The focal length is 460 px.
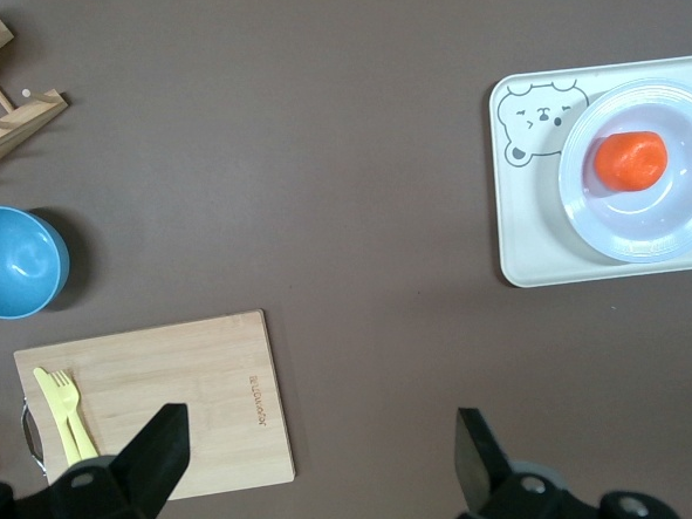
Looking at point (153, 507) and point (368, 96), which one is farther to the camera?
point (368, 96)

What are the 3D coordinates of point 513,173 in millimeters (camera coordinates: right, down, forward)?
(213, -108, 573)

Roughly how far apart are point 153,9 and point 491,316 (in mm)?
572

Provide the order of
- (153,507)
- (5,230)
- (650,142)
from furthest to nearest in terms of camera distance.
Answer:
(5,230) → (650,142) → (153,507)

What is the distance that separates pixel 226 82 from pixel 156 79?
8.7 cm

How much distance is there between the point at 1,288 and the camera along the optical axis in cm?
56.8

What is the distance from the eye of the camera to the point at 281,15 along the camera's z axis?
553 millimetres

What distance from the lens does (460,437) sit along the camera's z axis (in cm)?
14.5

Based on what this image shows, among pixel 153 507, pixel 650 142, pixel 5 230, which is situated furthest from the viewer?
pixel 5 230

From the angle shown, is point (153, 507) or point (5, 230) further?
point (5, 230)

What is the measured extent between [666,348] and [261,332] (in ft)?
1.77

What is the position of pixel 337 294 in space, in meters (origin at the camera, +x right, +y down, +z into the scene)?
(-0.011, 0.046, 0.593)

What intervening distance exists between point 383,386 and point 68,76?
0.56 metres

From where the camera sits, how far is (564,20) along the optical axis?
1.813 feet

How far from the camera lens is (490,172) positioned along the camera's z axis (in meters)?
0.57

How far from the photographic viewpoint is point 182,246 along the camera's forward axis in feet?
1.92

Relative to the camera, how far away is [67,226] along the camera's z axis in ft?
1.92

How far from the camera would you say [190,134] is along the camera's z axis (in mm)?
570

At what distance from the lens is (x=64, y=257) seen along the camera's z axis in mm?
558

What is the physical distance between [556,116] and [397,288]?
0.969 feet

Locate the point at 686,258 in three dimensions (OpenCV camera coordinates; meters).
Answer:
(0.447, -0.001, 0.584)

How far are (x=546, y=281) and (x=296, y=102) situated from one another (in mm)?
392

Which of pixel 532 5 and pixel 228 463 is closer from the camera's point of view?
pixel 532 5
